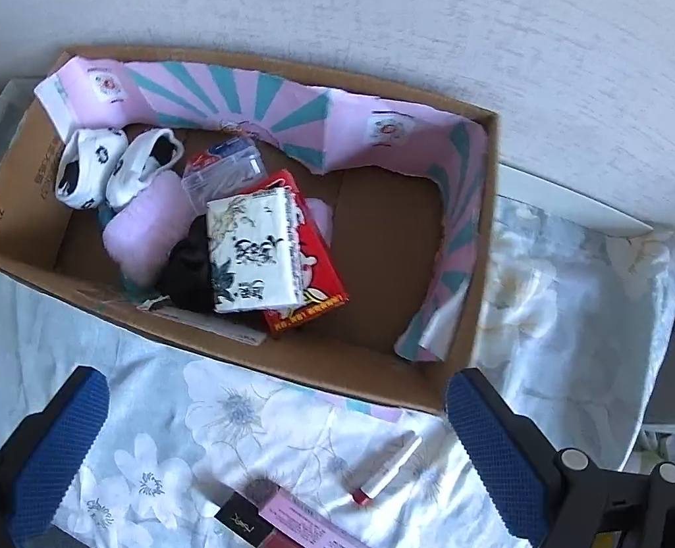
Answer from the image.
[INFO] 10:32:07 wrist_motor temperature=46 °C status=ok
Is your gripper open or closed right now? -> Open
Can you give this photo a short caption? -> Open cardboard box on a floral cloth
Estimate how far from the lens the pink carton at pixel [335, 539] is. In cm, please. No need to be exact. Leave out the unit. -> 25
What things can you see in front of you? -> I can see a cardboard box holding white patterned socks or shoes, a fluffy pink item, a clear plastic case, a white packet and a red packet, with a white and red tube and some cosmetics packaging on a floral cloth outside it.
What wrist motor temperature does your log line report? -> The log line reports a wrist motor temperature of 46 °C.
